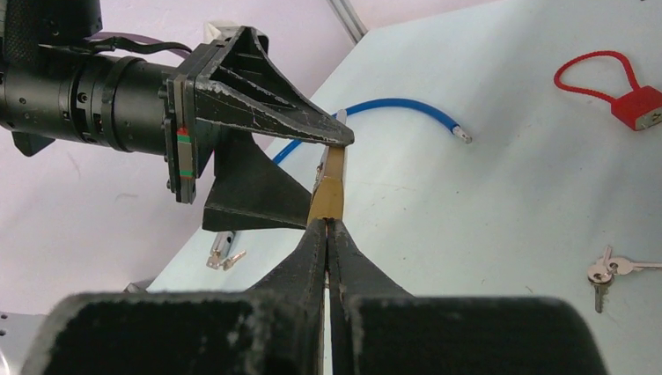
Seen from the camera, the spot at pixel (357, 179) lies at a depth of 50.9 cm.
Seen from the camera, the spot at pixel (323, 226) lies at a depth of 13.3 cm.
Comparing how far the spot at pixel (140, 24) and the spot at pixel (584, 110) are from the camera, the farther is the spot at pixel (140, 24).
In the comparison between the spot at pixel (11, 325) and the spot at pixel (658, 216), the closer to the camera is the spot at pixel (658, 216).
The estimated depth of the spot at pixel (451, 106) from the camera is 49.7 cm.
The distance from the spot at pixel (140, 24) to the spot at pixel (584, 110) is 66.0 cm.
